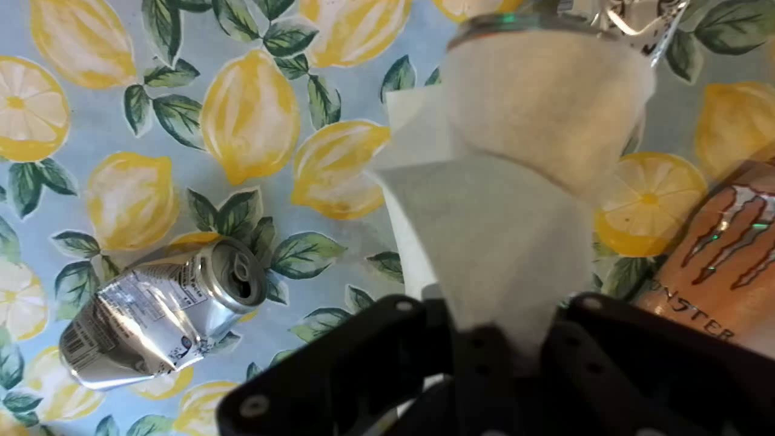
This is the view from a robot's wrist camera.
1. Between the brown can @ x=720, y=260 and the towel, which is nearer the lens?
Out of the towel and the brown can @ x=720, y=260, closest to the camera is the towel.
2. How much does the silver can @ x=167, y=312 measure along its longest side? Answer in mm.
The actual length of the silver can @ x=167, y=312 is close to 151 mm.
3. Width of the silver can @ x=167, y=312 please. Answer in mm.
A grasp on the silver can @ x=167, y=312 requires a jaw opening of about 86 mm.
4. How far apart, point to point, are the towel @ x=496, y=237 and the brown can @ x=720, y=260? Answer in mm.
Measured in 3D, the distance from the towel to the brown can @ x=720, y=260 is 228 mm.
